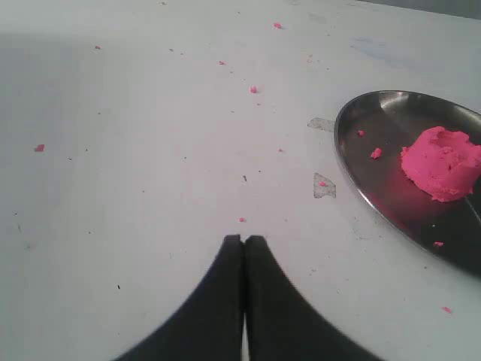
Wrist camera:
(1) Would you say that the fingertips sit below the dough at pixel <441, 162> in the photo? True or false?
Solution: true
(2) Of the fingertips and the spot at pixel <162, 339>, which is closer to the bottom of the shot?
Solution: the spot at pixel <162, 339>
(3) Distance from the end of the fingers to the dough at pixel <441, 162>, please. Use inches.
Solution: 10.9 in
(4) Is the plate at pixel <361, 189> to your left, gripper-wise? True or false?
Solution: false
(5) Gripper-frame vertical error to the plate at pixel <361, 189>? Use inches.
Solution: down 2.5 in
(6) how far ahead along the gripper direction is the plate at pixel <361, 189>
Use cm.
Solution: 19.6 cm
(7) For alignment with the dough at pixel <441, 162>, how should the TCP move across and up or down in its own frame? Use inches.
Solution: right 6.9 in, down 1.7 in
